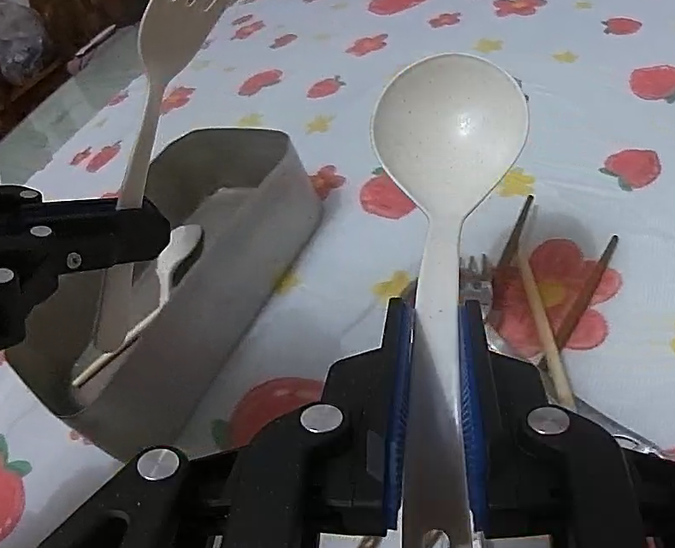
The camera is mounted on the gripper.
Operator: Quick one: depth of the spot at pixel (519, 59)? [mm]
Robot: 373 millimetres.
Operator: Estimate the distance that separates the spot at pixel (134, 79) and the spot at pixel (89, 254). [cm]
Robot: 67.0 centimetres.
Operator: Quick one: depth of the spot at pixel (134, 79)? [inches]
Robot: 28.2 inches.
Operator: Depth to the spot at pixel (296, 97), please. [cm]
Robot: 46.2 centimetres.
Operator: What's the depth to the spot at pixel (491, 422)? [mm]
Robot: 83 millimetres.
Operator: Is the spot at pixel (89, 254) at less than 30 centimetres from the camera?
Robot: Yes.
